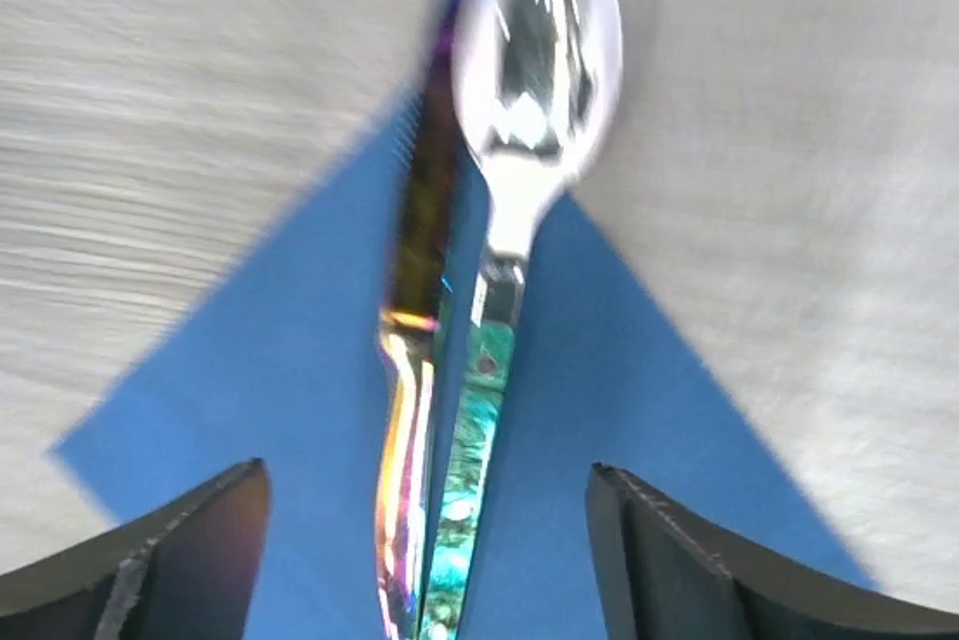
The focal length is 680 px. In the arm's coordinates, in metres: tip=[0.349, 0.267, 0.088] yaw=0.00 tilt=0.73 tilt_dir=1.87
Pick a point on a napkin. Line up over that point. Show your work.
Napkin: pixel (271, 373)
Going straight down, the gripper lands at: (481, 431)
Gap right in the image ≈ -0.074 m
Gap up in the image ≈ 0.013 m
Image right, in the arm's axes = (cos(yaw), sin(yaw)) = (cos(0.00), sin(0.00)) = (1.000, 0.000)
Image up, in the arm's axes = (-sin(yaw), cos(yaw)) = (0.000, 1.000)
Move = gap right × image right + gap up × image up = -0.074 × (1.000, 0.000) + 0.013 × (0.000, 1.000) = (-0.074, 0.013) m
New position = tip + move = (0.349, 0.267) + (-0.074, 0.013) = (0.275, 0.280) m
Distance to move = √((-0.074)² + 0.013²) = 0.075 m
Already lined up (within 0.02 m)? 0.075 ≥ 0.02, so no
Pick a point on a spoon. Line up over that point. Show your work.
Spoon: pixel (536, 49)
Going straight down, the gripper lands at: (481, 431)
Gap right in the image ≈ 0.013 m
Gap up in the image ≈ 0.107 m
Image right, in the arm's axes = (cos(yaw), sin(yaw)) = (cos(0.00), sin(0.00)) = (1.000, 0.000)
Image up, in the arm's axes = (-sin(yaw), cos(yaw)) = (0.000, 1.000)
Move = gap right × image right + gap up × image up = 0.013 × (1.000, 0.000) + 0.107 × (0.000, 1.000) = (0.013, 0.107) m
New position = tip + move = (0.349, 0.267) + (0.013, 0.107) = (0.362, 0.374) m
Distance to move = √(0.013² + 0.107²) = 0.108 m
Already lined up (within 0.02 m)? 0.108 ≥ 0.02, so no
